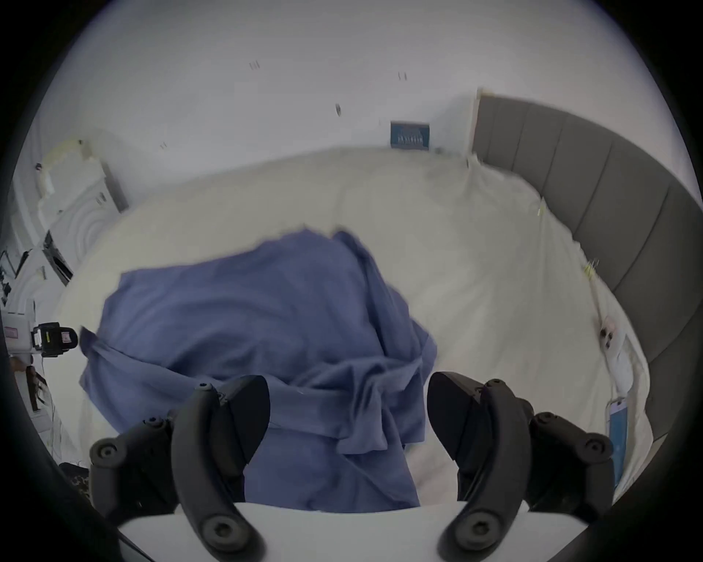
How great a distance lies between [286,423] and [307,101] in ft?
3.37

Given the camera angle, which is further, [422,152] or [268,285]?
[422,152]

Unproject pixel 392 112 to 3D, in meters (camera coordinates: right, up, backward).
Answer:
(0.175, 0.727, -0.693)

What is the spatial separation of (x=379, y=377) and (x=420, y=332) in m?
0.07

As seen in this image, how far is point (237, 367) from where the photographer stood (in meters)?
0.19

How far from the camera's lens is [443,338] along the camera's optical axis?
210 millimetres

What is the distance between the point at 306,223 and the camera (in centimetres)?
36.4

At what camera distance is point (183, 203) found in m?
0.53

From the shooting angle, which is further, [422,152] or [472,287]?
[422,152]

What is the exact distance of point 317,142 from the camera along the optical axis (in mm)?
795

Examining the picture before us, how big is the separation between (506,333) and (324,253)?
242 millimetres

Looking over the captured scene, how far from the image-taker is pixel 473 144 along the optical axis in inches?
25.89

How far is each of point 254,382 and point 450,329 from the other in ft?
0.67

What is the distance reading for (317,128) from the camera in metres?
0.75

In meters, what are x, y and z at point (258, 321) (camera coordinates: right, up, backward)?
(-0.110, -0.047, -0.226)

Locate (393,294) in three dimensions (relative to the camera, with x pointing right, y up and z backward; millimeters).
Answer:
(44, -13, -217)

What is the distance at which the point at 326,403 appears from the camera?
161 millimetres

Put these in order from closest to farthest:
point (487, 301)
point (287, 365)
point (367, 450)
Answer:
1. point (367, 450)
2. point (287, 365)
3. point (487, 301)

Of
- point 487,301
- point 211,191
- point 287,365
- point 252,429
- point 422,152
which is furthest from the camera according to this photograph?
point 422,152

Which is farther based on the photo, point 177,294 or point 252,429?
point 177,294

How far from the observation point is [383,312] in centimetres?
20.3

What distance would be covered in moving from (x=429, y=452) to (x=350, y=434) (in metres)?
0.08

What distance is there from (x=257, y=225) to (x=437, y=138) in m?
0.89
